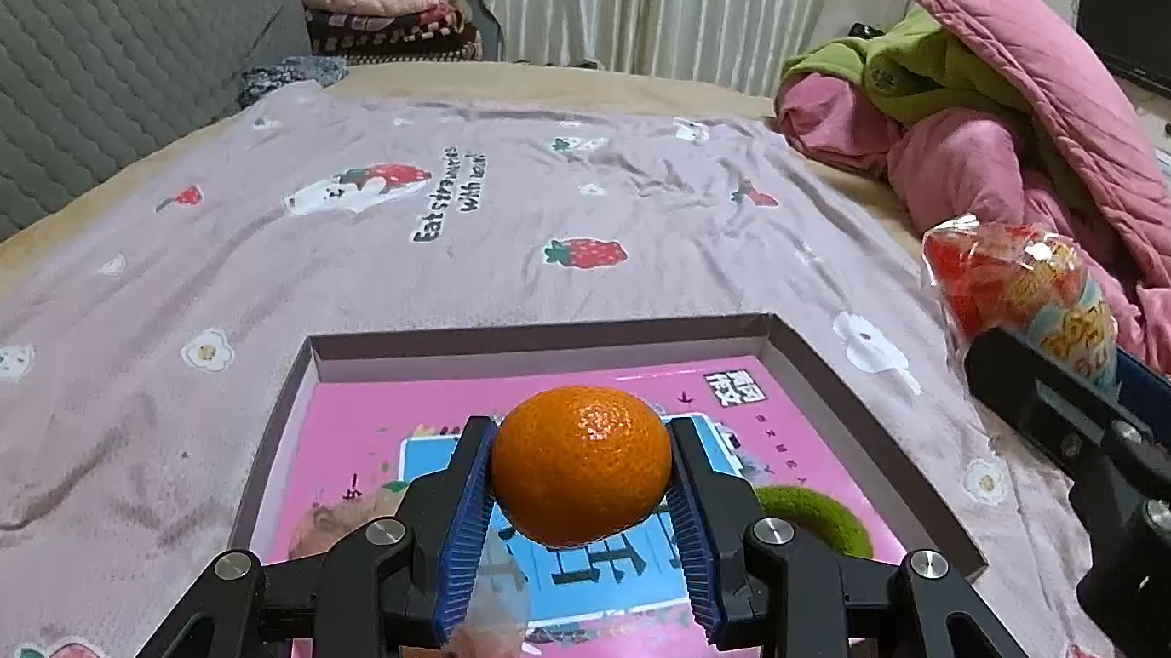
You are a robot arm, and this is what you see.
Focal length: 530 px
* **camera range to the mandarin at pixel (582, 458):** 9 centimetres
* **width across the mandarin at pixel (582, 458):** 4 centimetres
